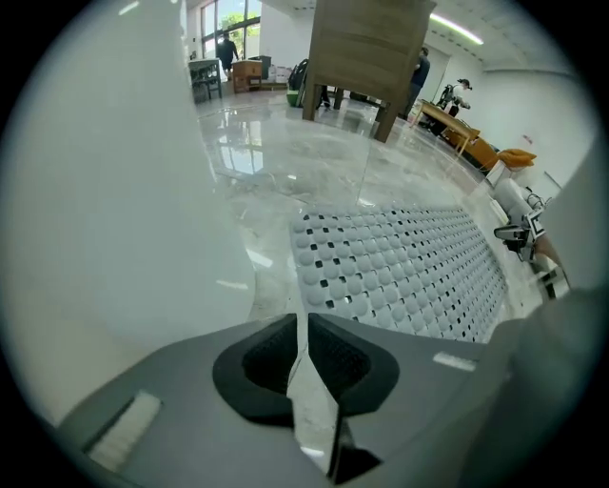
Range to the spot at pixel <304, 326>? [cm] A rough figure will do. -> 17 centimeters
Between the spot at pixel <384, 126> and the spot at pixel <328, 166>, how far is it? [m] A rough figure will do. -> 0.50 meters
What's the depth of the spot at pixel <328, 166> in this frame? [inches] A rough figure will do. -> 15 inches
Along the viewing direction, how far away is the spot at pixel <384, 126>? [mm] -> 529 millimeters
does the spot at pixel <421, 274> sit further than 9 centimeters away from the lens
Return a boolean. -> true
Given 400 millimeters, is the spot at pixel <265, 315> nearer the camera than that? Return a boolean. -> true
